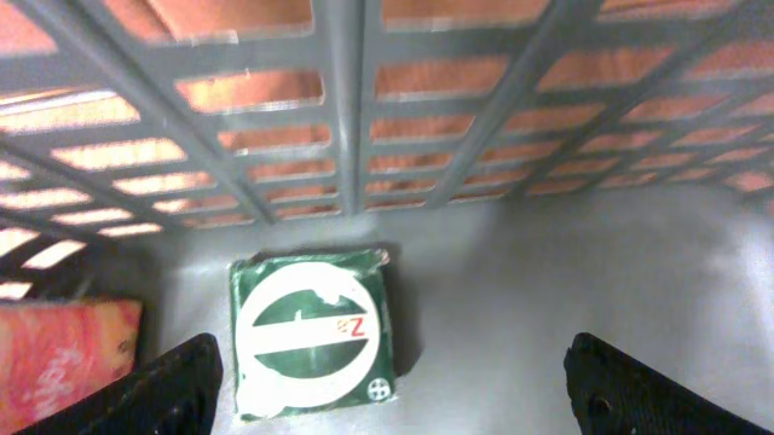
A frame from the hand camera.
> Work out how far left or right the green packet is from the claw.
Roughly 31 mm left.
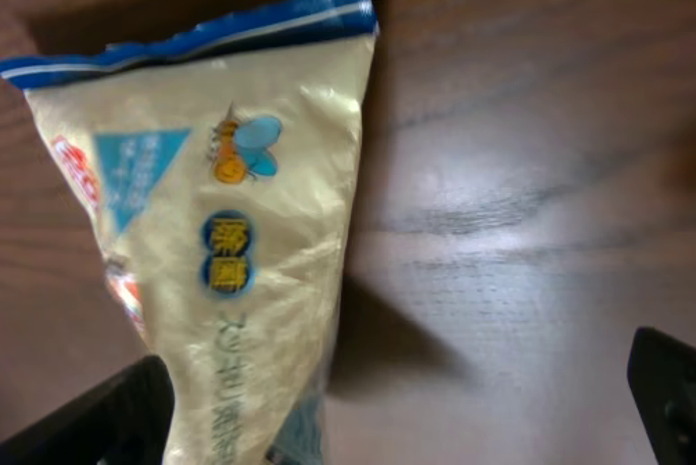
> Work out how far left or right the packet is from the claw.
Roughly 46 mm left.
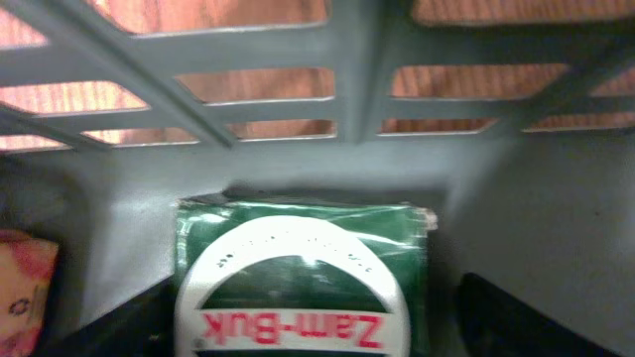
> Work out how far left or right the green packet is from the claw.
Roughly 3 mm left.
